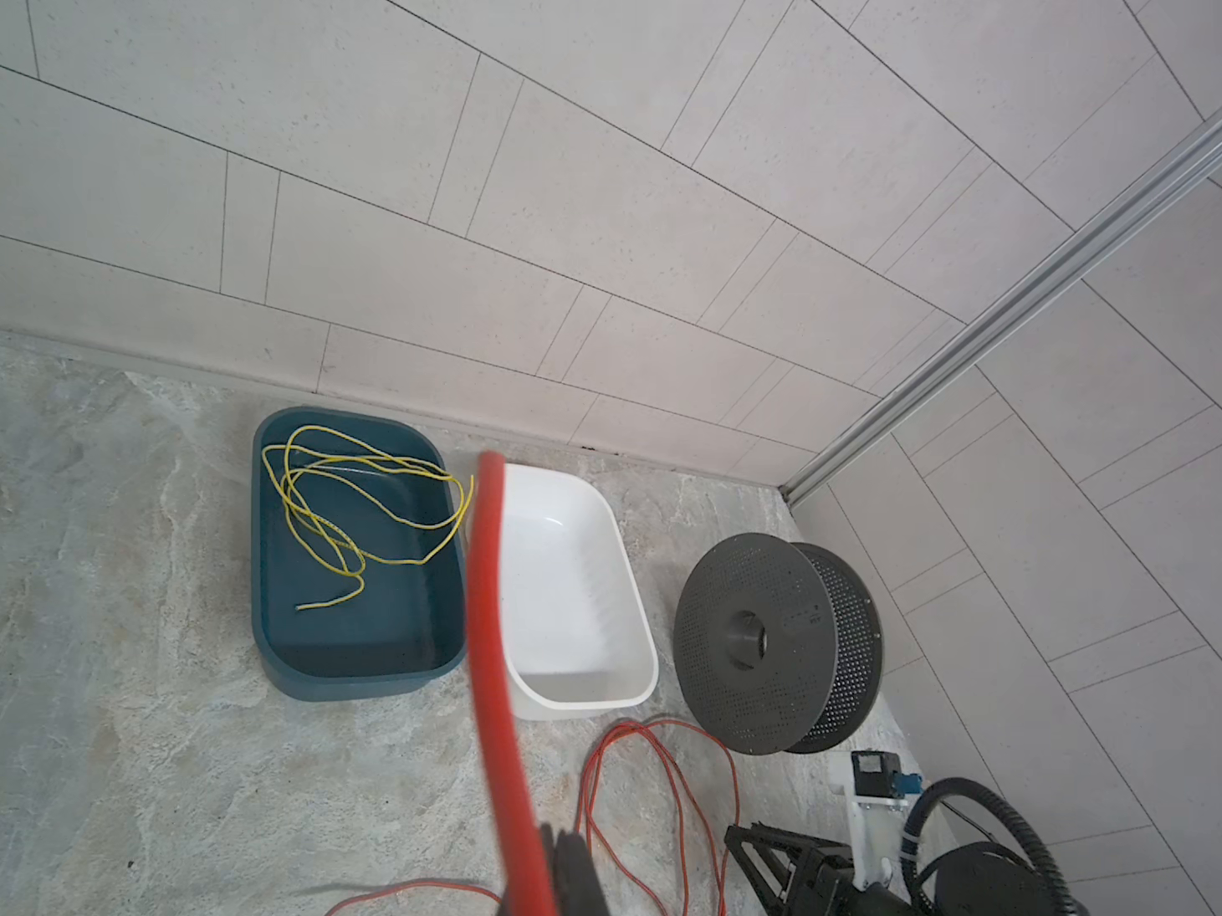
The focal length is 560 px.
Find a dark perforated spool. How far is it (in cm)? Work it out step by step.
Location: (778, 629)
Endpoints: (674, 644), (880, 644)
Size in pixels = 880 - 674 = 206 px
Actual size ≈ 20.0 cm
Distance from the camera = focal length · actual size / size in pixels = 560 · 20.0 / 206 = 54.4 cm
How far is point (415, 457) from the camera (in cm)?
54.3
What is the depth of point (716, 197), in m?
0.549
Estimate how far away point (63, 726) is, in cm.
35.6
